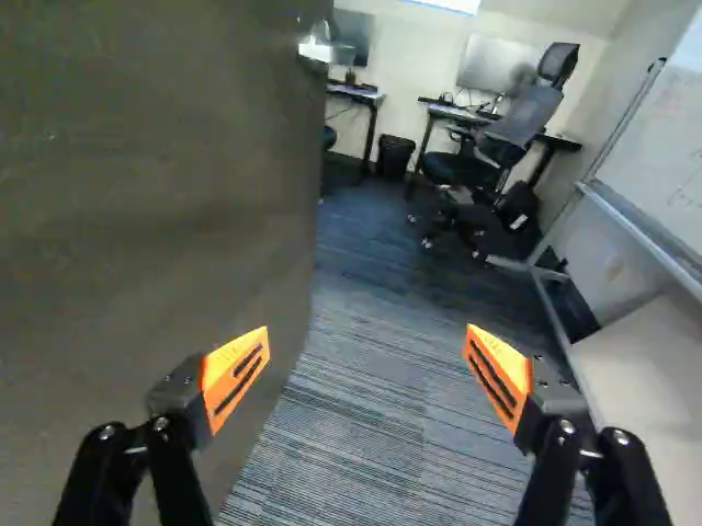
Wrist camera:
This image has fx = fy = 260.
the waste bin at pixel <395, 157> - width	32.3 centimeters
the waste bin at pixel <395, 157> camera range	260.9 centimeters
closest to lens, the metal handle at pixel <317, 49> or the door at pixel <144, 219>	the door
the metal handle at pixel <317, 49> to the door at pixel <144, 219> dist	39.0 centimeters
